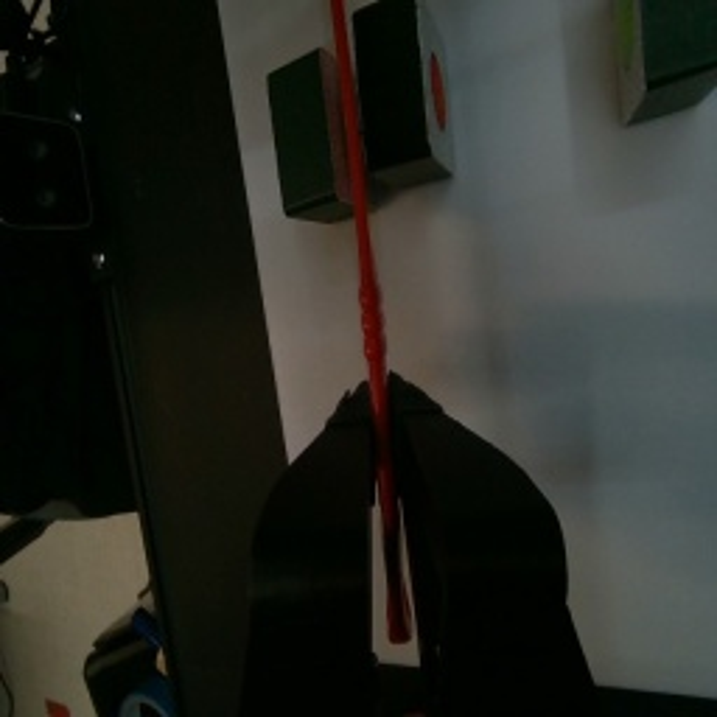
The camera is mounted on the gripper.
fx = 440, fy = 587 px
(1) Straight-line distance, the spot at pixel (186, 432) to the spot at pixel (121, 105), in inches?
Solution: About 5.1 in.
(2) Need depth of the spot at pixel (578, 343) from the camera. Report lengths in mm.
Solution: Close to 155 mm.
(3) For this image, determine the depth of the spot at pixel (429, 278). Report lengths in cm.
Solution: Approximately 17.2 cm.
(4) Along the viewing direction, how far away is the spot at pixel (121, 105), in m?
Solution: It's 0.222 m away.
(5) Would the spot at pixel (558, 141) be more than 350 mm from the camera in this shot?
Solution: No
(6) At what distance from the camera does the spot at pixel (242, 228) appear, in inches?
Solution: I'd estimate 7.8 in.
